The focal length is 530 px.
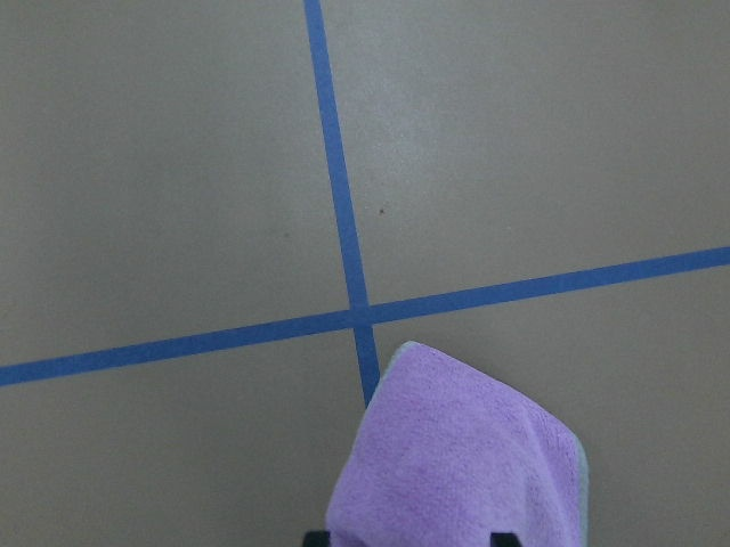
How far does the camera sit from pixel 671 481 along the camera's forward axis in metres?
0.263

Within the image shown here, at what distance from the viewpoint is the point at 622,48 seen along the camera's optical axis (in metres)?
0.321

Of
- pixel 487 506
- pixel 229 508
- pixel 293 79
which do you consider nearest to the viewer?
pixel 487 506

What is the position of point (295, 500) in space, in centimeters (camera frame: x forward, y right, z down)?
(26.0, -3.5, 11.3)

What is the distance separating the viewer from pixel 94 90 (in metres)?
0.311

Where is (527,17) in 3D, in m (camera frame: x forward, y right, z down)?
(0.325, 0.100, -0.157)

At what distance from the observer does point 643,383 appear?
0.274 metres

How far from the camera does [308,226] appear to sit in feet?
0.959

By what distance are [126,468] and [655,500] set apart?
264 millimetres

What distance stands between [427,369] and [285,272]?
92mm

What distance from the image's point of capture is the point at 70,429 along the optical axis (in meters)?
0.267

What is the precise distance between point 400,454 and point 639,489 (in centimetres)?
12.5

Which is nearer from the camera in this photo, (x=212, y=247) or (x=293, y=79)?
(x=212, y=247)

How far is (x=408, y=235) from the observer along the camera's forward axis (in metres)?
0.292

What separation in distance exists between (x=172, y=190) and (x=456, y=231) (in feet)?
0.528

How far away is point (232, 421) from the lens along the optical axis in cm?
26.8

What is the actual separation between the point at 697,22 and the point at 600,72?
0.075 meters

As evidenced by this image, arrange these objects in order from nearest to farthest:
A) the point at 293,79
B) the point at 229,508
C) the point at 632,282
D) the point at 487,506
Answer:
the point at 487,506, the point at 229,508, the point at 632,282, the point at 293,79

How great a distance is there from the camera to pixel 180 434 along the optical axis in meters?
0.267

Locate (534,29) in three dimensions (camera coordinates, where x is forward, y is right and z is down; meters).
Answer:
(0.324, 0.103, -0.149)

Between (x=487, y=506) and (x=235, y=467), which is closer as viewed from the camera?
(x=487, y=506)

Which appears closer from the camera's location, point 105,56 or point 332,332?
point 332,332

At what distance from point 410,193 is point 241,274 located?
0.341ft
